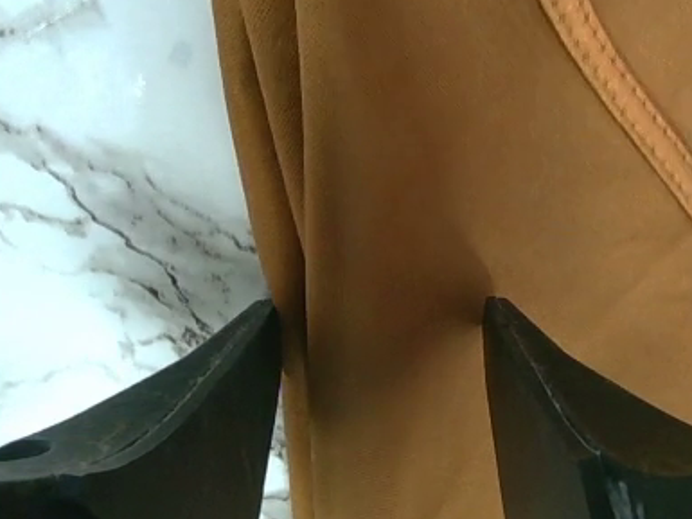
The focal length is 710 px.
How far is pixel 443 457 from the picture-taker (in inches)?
6.73

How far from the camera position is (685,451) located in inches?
2.68

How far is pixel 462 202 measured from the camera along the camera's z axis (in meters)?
0.138

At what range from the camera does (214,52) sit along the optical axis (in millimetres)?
127

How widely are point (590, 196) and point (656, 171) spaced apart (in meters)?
0.015

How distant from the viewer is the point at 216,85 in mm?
130

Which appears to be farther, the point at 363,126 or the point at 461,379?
the point at 461,379

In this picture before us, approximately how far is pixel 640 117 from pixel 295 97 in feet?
0.225

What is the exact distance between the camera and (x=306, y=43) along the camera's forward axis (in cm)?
11.2

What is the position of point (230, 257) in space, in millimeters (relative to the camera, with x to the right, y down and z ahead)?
(-23, -1, 148)

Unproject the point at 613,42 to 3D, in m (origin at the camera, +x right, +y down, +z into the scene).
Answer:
(0.050, -0.041, 0.125)

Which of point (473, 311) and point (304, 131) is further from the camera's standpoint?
point (473, 311)

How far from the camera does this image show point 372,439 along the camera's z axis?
6.26 inches

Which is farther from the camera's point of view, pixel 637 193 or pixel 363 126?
pixel 637 193

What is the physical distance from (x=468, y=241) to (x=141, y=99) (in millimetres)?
68

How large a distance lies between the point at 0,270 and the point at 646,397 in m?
0.152

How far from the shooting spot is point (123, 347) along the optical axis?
157mm

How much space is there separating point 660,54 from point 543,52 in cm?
2.5

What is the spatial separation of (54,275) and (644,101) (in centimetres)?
12.3

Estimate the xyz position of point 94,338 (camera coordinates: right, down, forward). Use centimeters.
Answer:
(-5.3, 1.7, 15.5)

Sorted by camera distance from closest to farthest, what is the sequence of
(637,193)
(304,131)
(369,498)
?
(304,131), (637,193), (369,498)

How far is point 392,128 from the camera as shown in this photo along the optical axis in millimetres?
124

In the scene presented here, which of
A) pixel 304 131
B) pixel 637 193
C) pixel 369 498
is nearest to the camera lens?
pixel 304 131
